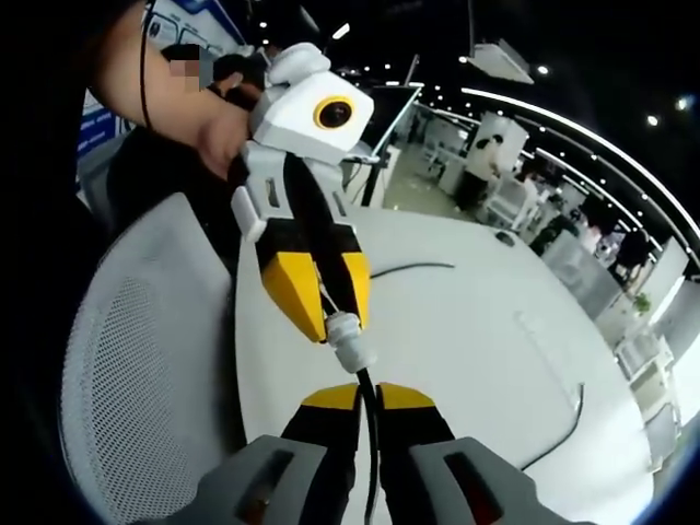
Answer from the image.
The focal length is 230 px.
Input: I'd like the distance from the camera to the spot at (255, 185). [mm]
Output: 116 mm
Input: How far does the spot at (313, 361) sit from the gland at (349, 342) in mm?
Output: 191 mm
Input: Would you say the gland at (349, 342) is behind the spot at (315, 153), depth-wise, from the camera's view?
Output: no
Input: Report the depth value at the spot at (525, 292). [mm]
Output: 577 mm
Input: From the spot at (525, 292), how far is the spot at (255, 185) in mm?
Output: 741 mm
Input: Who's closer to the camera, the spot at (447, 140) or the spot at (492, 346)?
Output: the spot at (492, 346)
